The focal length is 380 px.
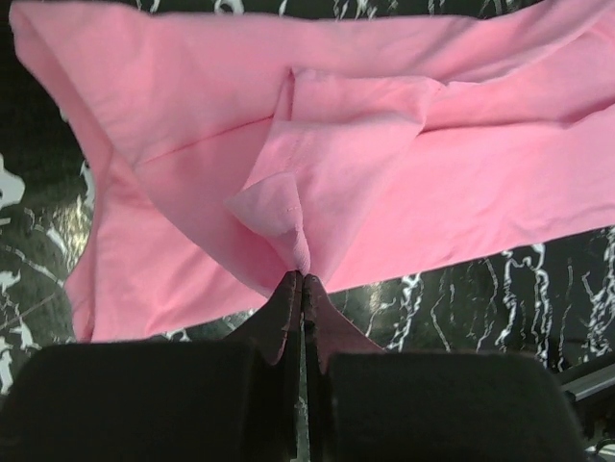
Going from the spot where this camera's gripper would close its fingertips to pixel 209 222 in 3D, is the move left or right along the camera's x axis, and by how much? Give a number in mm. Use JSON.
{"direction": "left", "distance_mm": 59}

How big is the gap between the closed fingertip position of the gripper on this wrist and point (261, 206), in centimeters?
4.0

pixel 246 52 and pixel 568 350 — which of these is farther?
pixel 568 350

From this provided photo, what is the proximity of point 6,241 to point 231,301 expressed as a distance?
14.9 centimetres

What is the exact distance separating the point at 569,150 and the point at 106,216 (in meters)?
0.46

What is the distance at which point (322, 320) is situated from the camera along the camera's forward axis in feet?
0.30

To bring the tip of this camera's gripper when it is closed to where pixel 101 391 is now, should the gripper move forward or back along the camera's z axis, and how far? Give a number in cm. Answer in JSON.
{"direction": "back", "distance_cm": 11.8}

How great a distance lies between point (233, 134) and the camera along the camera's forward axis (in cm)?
26.3

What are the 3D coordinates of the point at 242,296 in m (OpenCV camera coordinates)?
(-0.051, 0.048, 0.289)

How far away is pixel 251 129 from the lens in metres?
0.27

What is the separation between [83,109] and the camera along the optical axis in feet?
0.77

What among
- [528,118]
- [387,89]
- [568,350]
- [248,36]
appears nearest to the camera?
[248,36]

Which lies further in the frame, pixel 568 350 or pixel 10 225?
pixel 568 350

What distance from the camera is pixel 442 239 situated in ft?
1.17

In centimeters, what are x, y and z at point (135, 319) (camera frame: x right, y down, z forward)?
(-12.3, 5.9, 26.3)

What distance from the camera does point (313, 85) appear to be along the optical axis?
0.28 m

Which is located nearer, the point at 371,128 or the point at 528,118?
the point at 371,128

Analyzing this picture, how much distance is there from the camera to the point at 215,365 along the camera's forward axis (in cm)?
4.1

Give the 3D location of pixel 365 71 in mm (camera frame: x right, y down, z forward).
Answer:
(45, -131, 299)

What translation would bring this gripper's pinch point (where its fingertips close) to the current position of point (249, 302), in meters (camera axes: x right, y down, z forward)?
(-0.044, 0.034, 0.143)

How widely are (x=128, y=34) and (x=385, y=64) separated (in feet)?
0.63

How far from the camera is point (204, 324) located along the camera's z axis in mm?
288

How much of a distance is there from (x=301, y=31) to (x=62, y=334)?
27.3 centimetres

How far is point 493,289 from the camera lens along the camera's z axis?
1.308 feet

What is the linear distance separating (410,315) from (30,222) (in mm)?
315

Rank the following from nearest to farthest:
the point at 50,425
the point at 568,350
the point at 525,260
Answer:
the point at 50,425, the point at 525,260, the point at 568,350

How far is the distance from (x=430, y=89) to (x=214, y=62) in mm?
168
